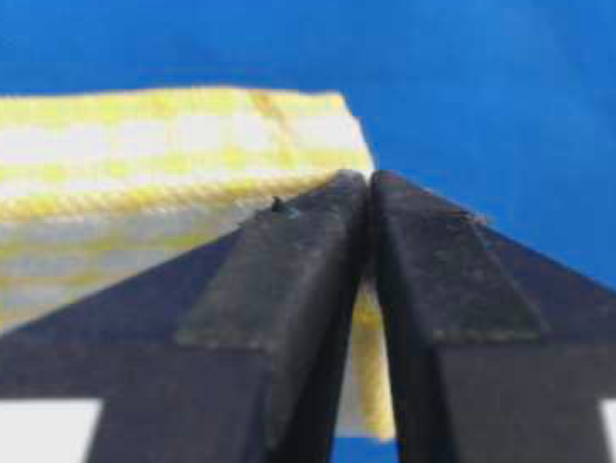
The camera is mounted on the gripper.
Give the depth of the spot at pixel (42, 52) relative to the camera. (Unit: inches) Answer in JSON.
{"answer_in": 10.0}
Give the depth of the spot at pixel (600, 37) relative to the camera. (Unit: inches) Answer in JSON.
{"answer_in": 11.0}
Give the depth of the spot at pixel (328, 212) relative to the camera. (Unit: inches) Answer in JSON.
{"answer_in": 5.2}
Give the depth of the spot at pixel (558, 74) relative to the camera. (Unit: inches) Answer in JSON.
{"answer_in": 10.8}
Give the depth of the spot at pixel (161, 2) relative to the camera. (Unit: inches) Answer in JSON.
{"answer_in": 10.3}
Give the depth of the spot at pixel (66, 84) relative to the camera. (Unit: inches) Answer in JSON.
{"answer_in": 9.9}
